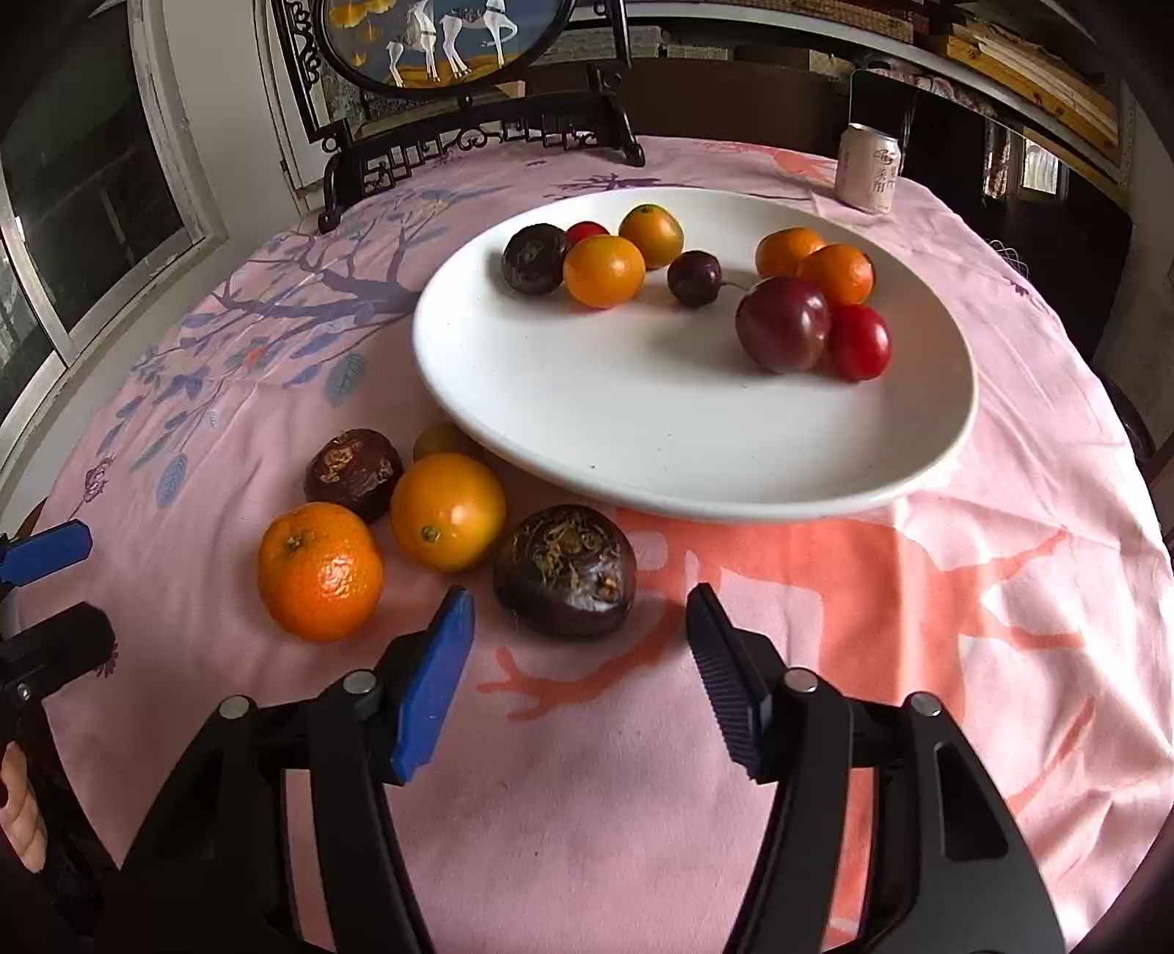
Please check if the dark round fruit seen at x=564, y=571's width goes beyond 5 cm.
No.
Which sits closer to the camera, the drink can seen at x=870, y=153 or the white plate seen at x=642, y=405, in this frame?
The white plate.
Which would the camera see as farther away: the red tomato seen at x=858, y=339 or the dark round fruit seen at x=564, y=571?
The red tomato.
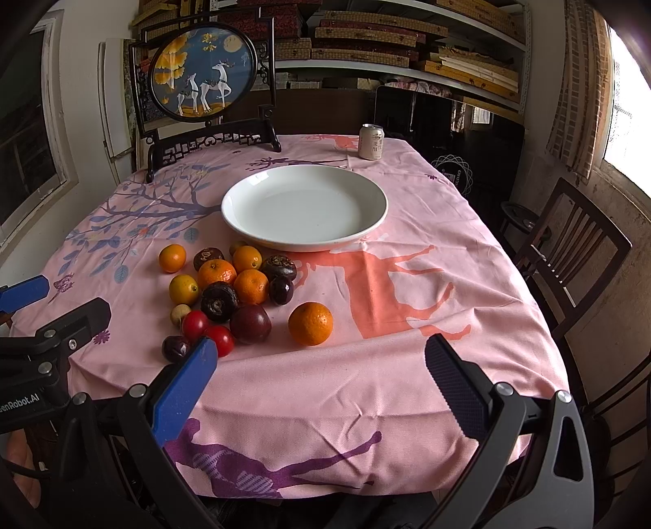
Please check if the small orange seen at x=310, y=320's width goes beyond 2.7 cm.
Yes.
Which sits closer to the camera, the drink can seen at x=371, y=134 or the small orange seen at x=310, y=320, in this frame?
The small orange.
